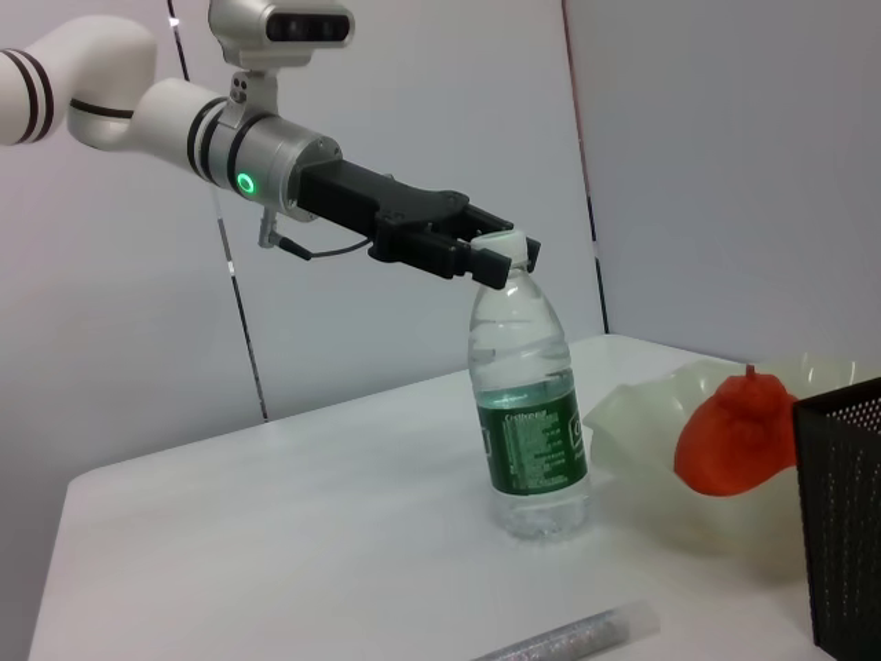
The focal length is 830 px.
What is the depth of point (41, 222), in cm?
79.5
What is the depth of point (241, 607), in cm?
48.3
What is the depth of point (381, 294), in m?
0.907
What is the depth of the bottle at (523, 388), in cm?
49.0
